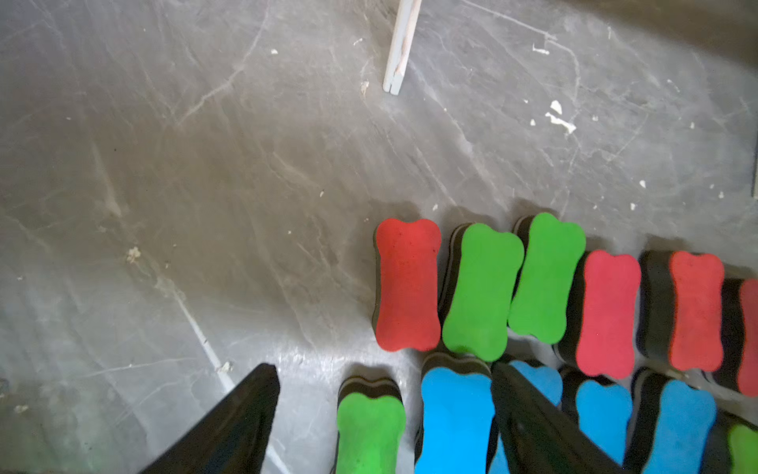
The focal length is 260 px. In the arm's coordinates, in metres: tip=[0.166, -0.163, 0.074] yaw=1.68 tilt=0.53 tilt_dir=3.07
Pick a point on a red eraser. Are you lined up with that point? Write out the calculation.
Red eraser: pixel (406, 320)
Where the gripper would land: (369, 325)
Error right in the image ≈ 0.021 m
Error up in the image ≈ 0.005 m
Image right, in the arm's axes = (cos(yaw), sin(yaw)) = (cos(1.68), sin(1.68)) = (-0.109, 0.994)
Image up, in the arm's axes = (-sin(yaw), cos(yaw)) = (-0.994, -0.109)
Move = error right · image right + error up · image up = 0.021 · (-0.109, 0.994) + 0.005 · (-0.994, -0.109) = (-0.007, 0.020) m
Goal = tip + move = (0.166, -0.163) + (-0.007, 0.020) = (0.159, -0.143) m
Distance to move = √((-0.007)² + 0.020²) = 0.021 m
Lined up (within 0.02 m)? 0.021 ≥ 0.02, so no
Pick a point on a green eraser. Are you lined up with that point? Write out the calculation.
Green eraser: pixel (485, 260)
Where the gripper would land: (369, 325)
Error right in the image ≈ 0.068 m
Error up in the image ≈ 0.037 m
Image right, in the arm's axes = (cos(yaw), sin(yaw)) = (cos(1.68), sin(1.68)) = (-0.109, 0.994)
Image up, in the arm's axes = (-sin(yaw), cos(yaw)) = (-0.994, -0.109)
Move = error right · image right + error up · image up = 0.068 · (-0.109, 0.994) + 0.037 · (-0.994, -0.109) = (-0.044, 0.064) m
Goal = tip + move = (0.166, -0.163) + (-0.044, 0.064) = (0.122, -0.099) m
Distance to move = √((-0.044)² + 0.064²) = 0.078 m
Lined up (within 0.02 m)? 0.078 ≥ 0.02, so no
